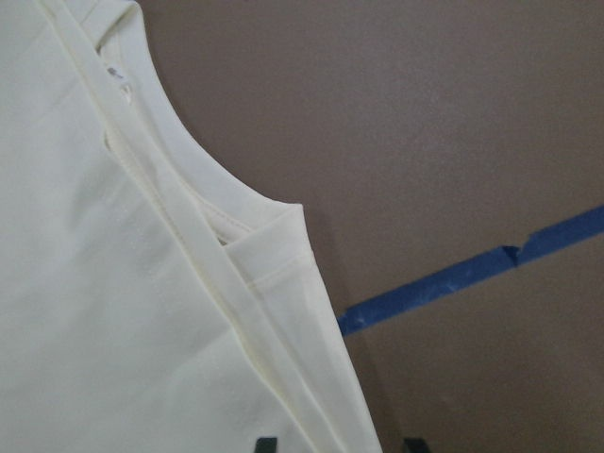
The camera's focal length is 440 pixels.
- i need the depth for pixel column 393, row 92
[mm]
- ~206 mm
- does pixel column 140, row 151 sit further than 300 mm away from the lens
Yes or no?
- no
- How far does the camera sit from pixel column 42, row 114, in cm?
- ~24.5 cm
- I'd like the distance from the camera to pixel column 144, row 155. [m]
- ~0.220 m
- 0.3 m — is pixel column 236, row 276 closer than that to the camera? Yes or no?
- yes
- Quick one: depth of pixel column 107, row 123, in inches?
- ~9.2 in
